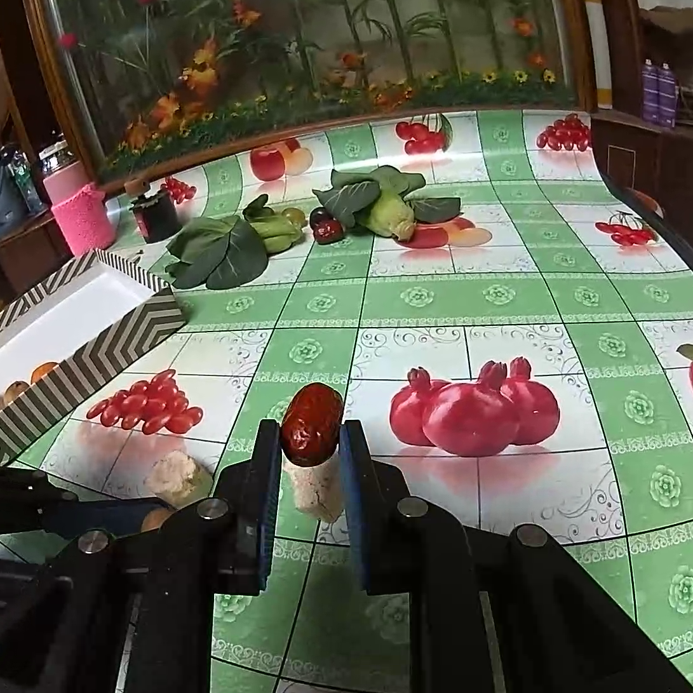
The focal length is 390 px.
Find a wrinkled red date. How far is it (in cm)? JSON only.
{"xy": [311, 422], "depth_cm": 11.7}
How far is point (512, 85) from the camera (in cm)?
91.3
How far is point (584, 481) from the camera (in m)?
0.131
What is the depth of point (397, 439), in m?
0.180
